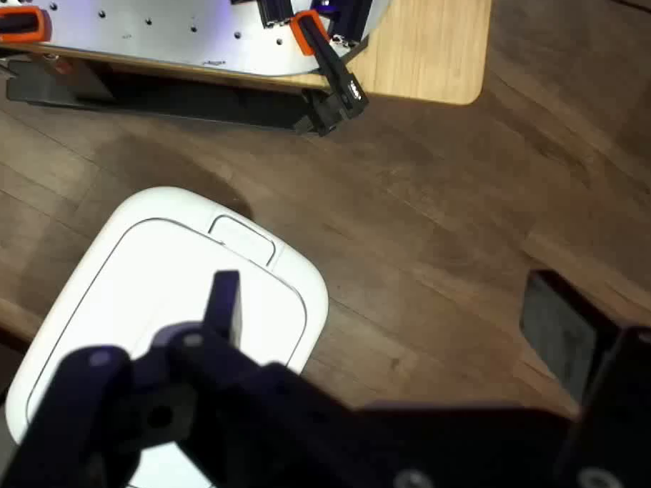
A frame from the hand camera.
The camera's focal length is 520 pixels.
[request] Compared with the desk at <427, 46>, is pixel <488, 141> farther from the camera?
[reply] yes
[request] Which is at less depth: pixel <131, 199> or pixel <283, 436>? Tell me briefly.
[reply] That's pixel <283, 436>.
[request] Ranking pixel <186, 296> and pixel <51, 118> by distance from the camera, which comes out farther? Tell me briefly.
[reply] I'd go with pixel <51, 118>.
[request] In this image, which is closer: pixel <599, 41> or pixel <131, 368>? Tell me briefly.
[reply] That's pixel <131, 368>.
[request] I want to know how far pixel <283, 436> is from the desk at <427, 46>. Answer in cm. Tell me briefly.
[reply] Close to 49.6 cm.
